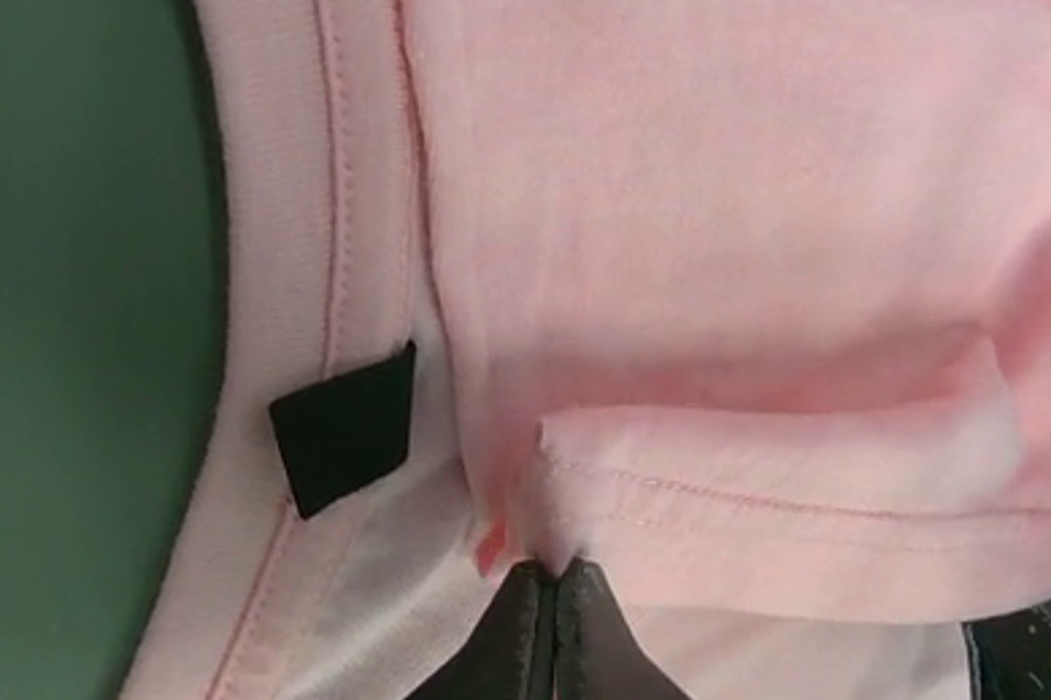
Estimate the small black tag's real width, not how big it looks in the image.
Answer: 0.7 inches.
